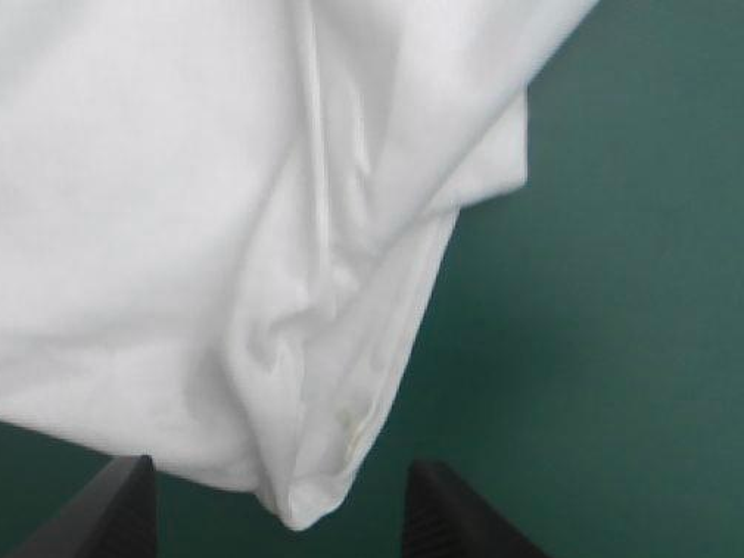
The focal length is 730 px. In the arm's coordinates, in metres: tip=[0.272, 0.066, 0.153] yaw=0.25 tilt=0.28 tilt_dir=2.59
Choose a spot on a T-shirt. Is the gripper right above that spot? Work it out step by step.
T-shirt: pixel (130, 227)
Where the gripper would land: (327, 405)
Gap right in the picture ≈ -0.053 m
Gap up in the picture ≈ 0.043 m
Picture right, in the arm's axes = (cos(yaw), sin(yaw)) = (cos(0.25), sin(0.25)) = (0.969, 0.247)
Picture up, in the arm's axes = (-sin(yaw), cos(yaw)) = (-0.247, 0.969)
Move = gap right × picture right + gap up × picture up = -0.053 × (0.969, 0.247) + 0.043 × (-0.247, 0.969) = (-0.062, 0.029) m
Target = tip + move = (0.272, 0.066) + (-0.062, 0.029) = (0.210, 0.095) m
Distance to move = √((-0.062)² + 0.029²) = 0.068 m
Lined up (within 0.02 m)? 0.068 ≥ 0.02, so no
